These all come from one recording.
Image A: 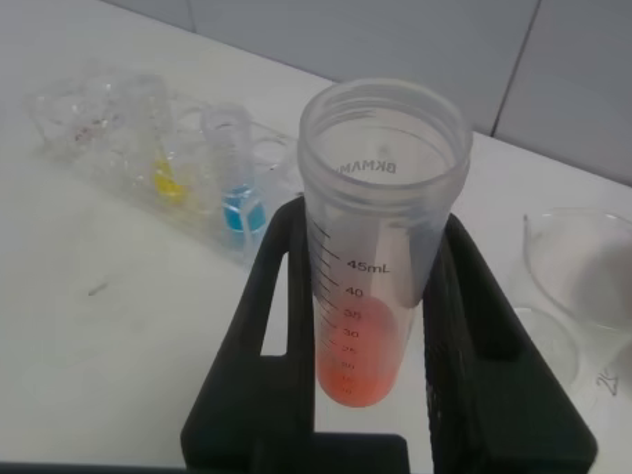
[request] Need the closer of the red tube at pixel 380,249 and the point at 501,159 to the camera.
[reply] the red tube at pixel 380,249
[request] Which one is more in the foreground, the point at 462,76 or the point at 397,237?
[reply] the point at 397,237
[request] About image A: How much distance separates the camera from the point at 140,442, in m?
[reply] roughly 0.280 metres
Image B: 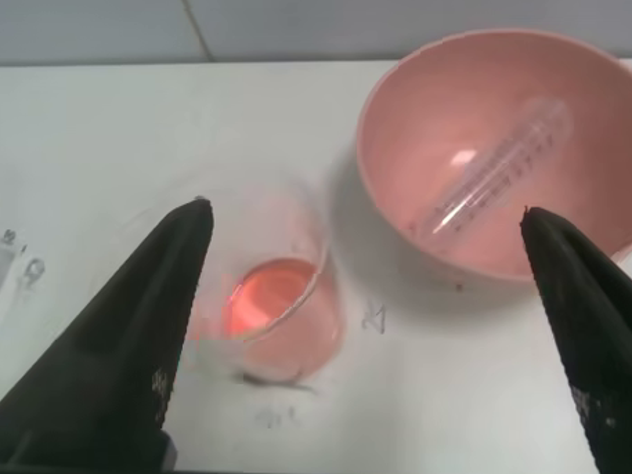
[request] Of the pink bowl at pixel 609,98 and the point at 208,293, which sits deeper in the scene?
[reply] the point at 208,293
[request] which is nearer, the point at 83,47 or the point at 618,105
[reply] the point at 618,105
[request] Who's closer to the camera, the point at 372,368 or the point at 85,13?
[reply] the point at 372,368
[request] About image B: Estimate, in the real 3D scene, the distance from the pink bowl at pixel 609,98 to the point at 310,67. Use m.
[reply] roughly 0.213 metres
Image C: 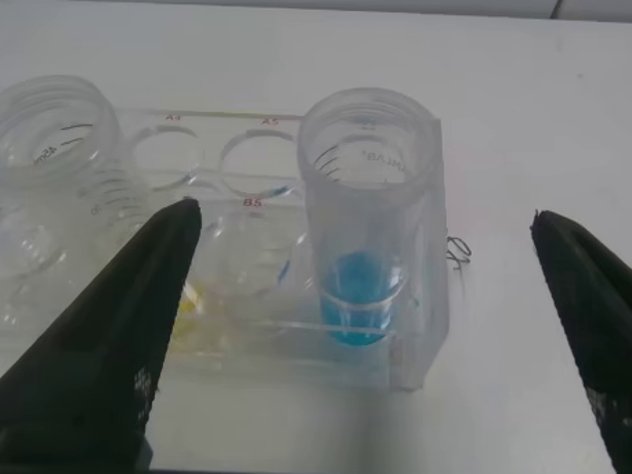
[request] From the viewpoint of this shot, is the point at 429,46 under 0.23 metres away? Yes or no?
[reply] no
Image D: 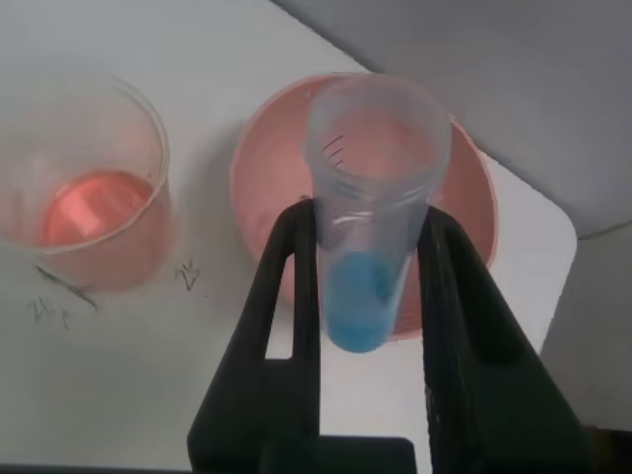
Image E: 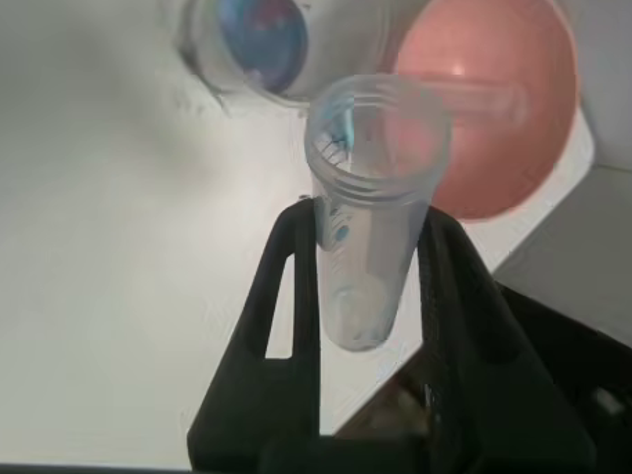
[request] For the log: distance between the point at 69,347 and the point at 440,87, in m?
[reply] roughly 0.307 metres
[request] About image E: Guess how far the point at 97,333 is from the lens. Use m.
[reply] roughly 0.298 metres
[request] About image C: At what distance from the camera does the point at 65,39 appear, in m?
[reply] roughly 0.321 metres
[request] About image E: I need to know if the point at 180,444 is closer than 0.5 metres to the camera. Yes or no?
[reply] yes
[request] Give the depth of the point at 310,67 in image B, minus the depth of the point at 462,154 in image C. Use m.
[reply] 0.109 metres
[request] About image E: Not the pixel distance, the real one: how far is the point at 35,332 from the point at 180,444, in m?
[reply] roughly 0.136 metres
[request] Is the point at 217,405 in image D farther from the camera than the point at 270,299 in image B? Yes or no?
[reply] no
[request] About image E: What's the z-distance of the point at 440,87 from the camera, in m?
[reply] roughly 0.318 metres
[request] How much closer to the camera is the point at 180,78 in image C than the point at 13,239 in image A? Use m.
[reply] 0.095 metres
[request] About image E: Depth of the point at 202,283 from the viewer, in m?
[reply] roughly 0.315 metres
